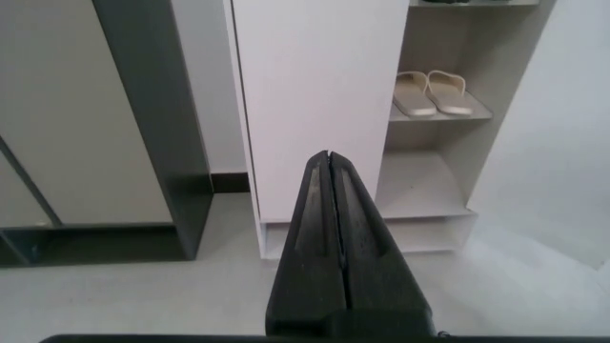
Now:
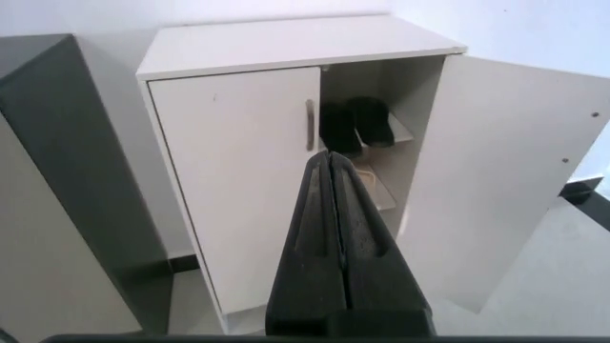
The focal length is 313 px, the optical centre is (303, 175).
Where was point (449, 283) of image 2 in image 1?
[558, 223]
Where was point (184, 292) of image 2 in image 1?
[223, 210]
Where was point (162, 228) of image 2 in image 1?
[208, 133]
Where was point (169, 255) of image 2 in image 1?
[211, 170]
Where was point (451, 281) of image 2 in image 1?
[562, 220]
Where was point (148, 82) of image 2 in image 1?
out of view
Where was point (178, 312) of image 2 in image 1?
[214, 228]
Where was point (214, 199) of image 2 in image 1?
[269, 33]
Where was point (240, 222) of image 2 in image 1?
[296, 78]
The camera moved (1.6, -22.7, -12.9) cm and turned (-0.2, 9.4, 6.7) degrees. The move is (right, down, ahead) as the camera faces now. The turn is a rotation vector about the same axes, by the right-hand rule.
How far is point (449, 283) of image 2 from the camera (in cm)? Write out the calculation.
In image 1: (558, 223)
Lens distortion: small
With the camera's turn undone = (558, 223) rotated by (0.2, -9.4, -6.7) degrees = (485, 193)
Parallax in y = 193 − 283 = -90 px
Pixels from centre = 193 − 175 = 18 px
Depth = (focal length × move down − pixels from centre × move ahead) / parallax = (313 × (-22.7) − 18 × (-12.9)) / (-90) = (-7105.1 − (-232.2)) / (-90) = -6872.9 / (-90) = 76.4 cm
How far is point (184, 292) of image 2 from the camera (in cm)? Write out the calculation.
In image 1: (223, 210)
Lens distortion: small
With the camera's turn undone = (223, 210) rotated by (0.2, -9.4, -6.7) degrees = (171, 224)
Parallax in y = 224 − 292 = -68 px
Pixels from centre = 224 − 175 = 49 px
Depth = (focal length × move down − pixels from centre × move ahead) / parallax = (313 × (-22.7) − 49 × (-12.9)) / (-68) = (-7105.1 − (-632.1)) / (-68) = -6473 / (-68) = 95.2 cm
